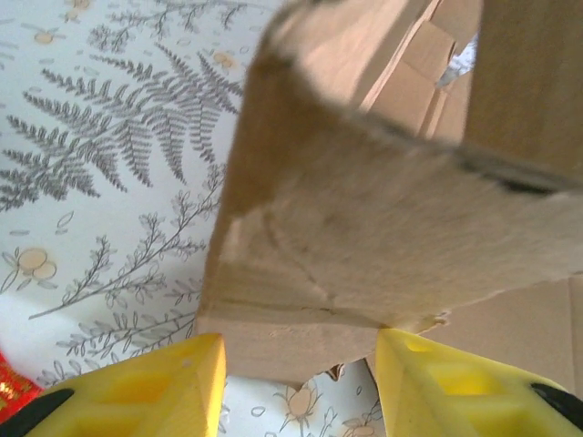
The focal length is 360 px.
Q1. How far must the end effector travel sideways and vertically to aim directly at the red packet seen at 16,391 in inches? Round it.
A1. left 4 in / down 1 in

